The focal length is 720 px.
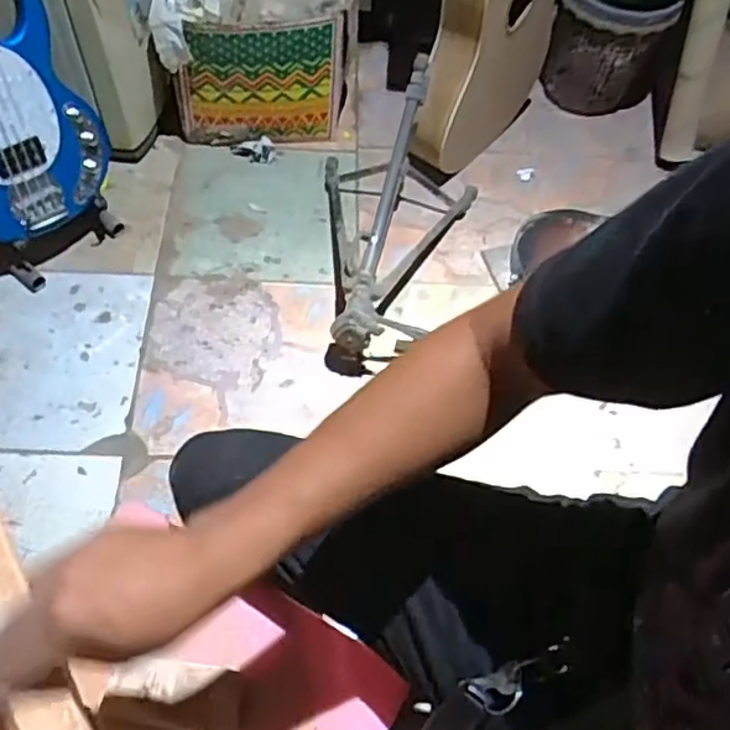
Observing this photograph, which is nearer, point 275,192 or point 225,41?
point 225,41

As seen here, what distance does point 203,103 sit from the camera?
149.0 centimetres

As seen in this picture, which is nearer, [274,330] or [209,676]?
[209,676]

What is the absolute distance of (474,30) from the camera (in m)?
1.349

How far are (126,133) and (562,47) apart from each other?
97.0 cm

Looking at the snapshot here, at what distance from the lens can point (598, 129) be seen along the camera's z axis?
5.743 ft

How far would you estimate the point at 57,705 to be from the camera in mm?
415

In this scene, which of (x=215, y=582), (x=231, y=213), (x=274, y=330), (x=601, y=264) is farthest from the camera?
(x=231, y=213)

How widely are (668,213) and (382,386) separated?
0.607 ft

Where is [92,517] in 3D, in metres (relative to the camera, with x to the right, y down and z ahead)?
(-0.440, 0.246, 1.120)

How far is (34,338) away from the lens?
4.251 feet

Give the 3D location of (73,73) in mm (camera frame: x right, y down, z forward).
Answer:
(-558, -556, 1347)

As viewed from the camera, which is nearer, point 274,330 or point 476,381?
point 476,381

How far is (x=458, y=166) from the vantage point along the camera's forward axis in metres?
1.684

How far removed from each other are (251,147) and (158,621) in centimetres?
135.7

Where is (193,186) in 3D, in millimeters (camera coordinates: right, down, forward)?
(-379, -392, 1565)

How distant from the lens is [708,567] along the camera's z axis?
38.1 cm

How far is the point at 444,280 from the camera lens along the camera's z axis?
4.846 feet

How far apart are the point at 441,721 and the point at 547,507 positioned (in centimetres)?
18.4

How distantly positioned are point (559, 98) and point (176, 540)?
157.0cm

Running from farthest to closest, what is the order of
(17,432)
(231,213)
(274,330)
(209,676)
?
(231,213) > (274,330) > (17,432) > (209,676)

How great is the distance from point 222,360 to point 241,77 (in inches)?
22.88

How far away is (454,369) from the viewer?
441mm
